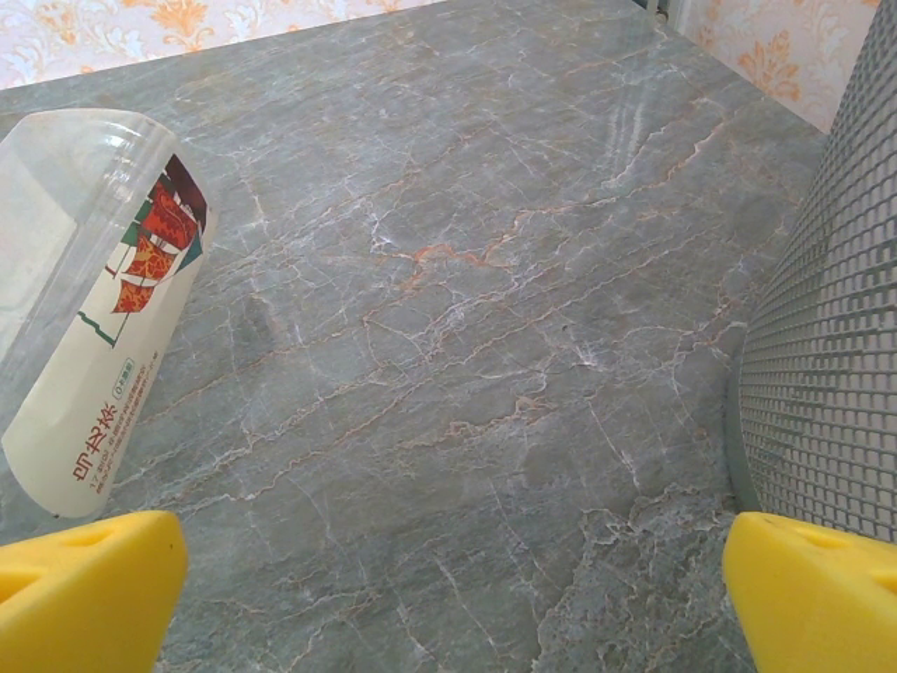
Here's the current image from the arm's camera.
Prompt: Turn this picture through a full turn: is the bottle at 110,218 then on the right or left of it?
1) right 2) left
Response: 2

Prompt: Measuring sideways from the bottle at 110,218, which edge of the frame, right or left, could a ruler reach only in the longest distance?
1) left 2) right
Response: 2

